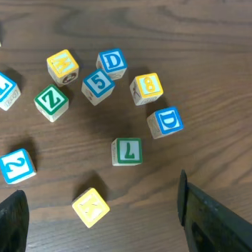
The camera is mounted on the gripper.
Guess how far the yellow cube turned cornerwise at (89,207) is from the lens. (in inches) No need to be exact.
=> 10 in
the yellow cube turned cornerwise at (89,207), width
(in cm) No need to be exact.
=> 3 cm
